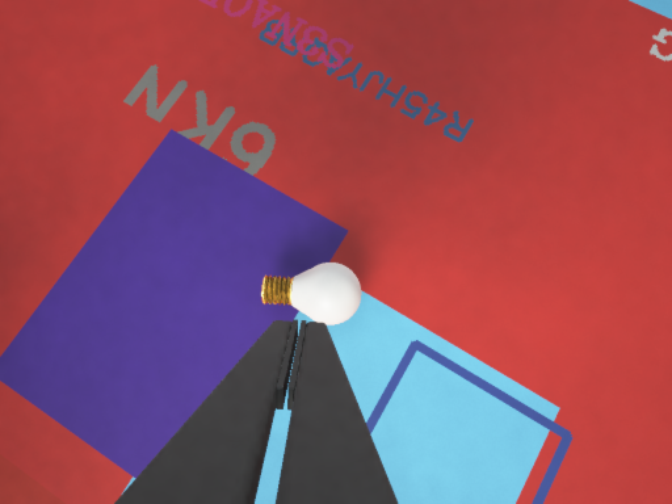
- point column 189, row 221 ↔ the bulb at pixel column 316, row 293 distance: 2.9 in
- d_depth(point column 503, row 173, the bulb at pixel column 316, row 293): 1.4 in
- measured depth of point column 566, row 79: 8.1 in
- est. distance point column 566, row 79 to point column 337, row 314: 6.3 in
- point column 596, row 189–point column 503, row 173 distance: 1.7 in
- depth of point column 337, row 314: 6.3 in
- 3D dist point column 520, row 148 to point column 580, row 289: 2.7 in
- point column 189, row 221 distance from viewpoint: 7.6 in
